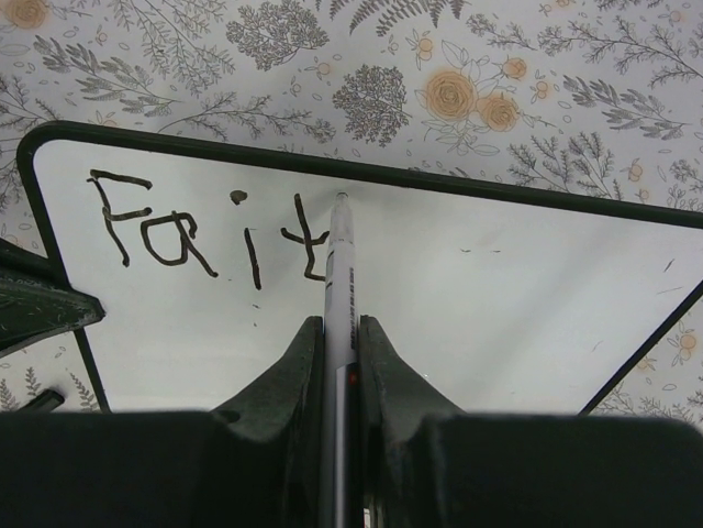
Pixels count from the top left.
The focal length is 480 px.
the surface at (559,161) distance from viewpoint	37.3 cm
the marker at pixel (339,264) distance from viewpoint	15.1 cm
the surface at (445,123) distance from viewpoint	36.6 cm
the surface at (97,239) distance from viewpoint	19.9 cm
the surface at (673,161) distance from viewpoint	38.2 cm
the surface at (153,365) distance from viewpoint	25.5 cm
